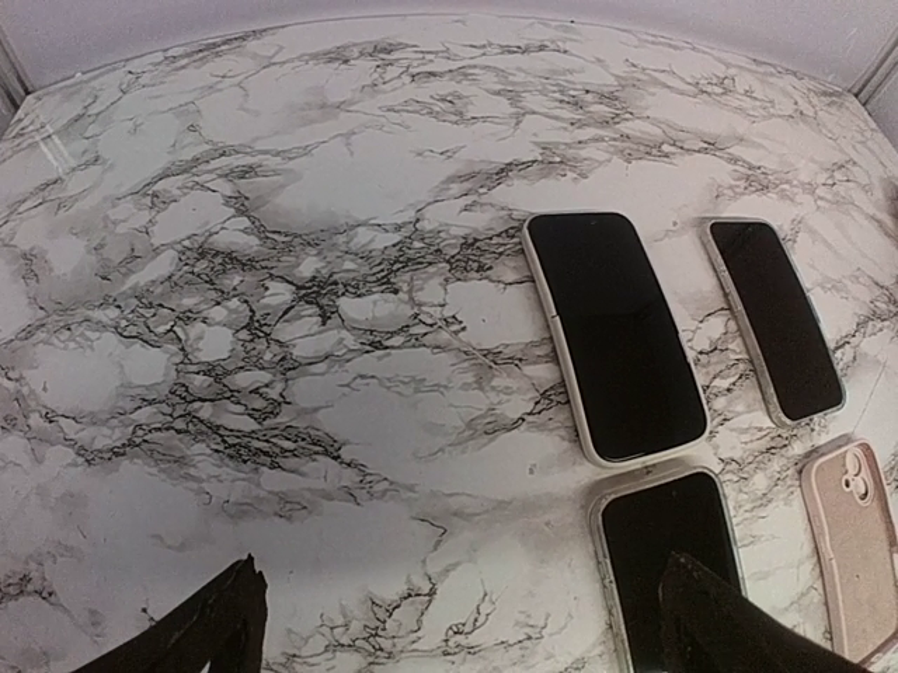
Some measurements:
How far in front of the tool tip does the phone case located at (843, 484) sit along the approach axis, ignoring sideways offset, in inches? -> The phone case located at (843, 484) is 4.4 in ahead.
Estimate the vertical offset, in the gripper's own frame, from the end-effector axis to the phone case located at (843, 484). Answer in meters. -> The up/down offset of the phone case located at (843, 484) from the tool axis, in the end effector's frame, is 0.092 m down.
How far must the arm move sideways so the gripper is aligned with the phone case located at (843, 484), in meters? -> From here, 0.253 m right.
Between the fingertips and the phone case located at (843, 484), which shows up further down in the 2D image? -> The fingertips are further down in the 2D image.
